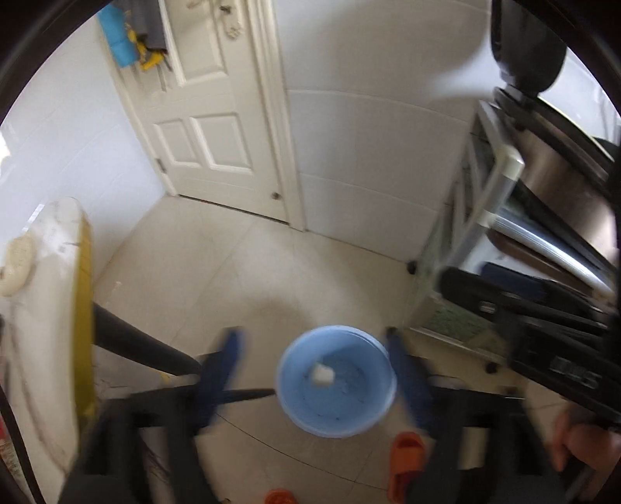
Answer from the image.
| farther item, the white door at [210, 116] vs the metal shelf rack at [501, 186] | white door |
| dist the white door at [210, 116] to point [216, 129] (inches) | 2.3 |
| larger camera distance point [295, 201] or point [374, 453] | point [295, 201] |
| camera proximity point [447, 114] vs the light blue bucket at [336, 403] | point [447, 114] |
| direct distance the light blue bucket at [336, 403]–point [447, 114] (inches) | 32.1 |
